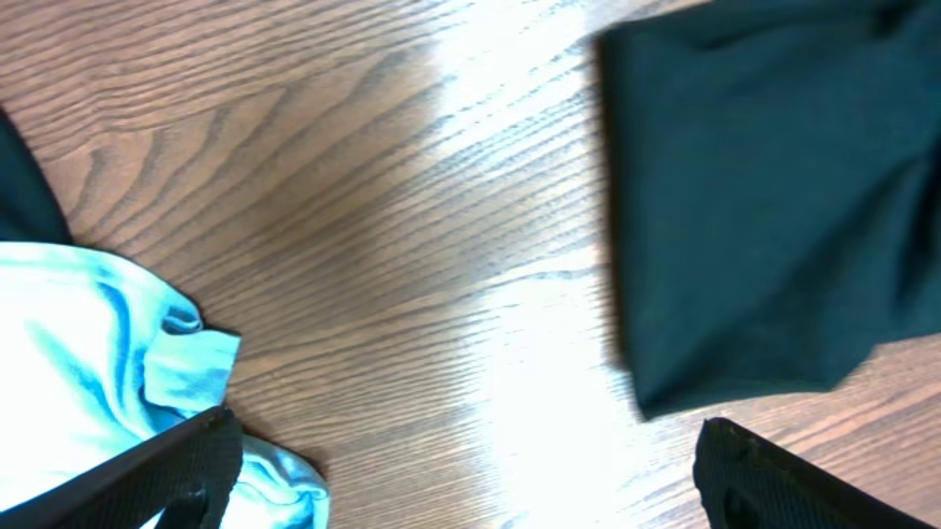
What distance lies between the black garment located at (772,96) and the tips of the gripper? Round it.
24 centimetres
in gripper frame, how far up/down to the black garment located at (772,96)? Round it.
up by 4 centimetres
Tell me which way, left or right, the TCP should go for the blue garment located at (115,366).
left
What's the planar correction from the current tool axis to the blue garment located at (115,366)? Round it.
left by 17 centimetres / down by 7 centimetres
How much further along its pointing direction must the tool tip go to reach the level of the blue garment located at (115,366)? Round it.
12 centimetres
